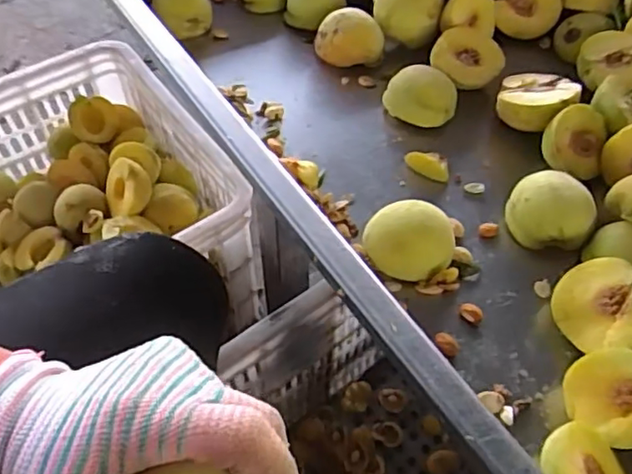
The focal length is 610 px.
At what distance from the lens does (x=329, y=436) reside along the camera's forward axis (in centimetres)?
73.0

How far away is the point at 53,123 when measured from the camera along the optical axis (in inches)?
32.04

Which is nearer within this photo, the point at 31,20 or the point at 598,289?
the point at 598,289

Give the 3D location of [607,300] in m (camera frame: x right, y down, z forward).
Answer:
(0.188, 0.041, 0.391)

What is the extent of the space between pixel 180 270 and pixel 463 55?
307 millimetres

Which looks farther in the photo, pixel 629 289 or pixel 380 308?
pixel 629 289

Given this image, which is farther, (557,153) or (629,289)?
(557,153)

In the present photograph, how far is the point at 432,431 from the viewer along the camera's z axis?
0.742m

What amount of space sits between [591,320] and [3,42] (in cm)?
127.0

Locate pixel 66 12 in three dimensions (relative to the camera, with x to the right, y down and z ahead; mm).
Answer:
(-539, -484, 1307)

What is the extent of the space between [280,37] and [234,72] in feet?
0.215

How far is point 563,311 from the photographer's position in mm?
398

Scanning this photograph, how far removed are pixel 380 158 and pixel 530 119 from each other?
0.409ft

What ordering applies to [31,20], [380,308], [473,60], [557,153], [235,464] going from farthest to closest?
[31,20] > [473,60] > [557,153] > [380,308] > [235,464]

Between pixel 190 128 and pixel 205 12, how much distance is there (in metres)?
0.143

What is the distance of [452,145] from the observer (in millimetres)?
513

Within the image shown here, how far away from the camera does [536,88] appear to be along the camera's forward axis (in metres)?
0.508

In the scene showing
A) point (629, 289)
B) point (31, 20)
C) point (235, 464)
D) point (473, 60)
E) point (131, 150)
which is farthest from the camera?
point (31, 20)

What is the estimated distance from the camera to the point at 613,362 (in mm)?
359

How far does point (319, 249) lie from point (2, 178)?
572 mm

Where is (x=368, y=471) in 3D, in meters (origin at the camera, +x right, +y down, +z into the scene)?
(0.061, 0.270, 0.699)

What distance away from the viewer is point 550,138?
0.472 m

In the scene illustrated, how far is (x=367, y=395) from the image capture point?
76.7cm
